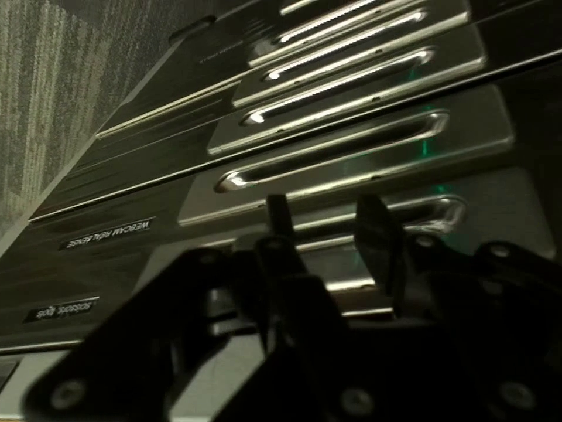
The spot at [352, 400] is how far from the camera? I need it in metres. Its depth is about 0.069 metres.
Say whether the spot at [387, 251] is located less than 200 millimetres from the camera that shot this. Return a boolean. True
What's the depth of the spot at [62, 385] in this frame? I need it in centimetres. Its depth is about 7.7 centimetres.
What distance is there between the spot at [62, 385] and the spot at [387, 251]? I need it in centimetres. The distance is about 9.5 centimetres.
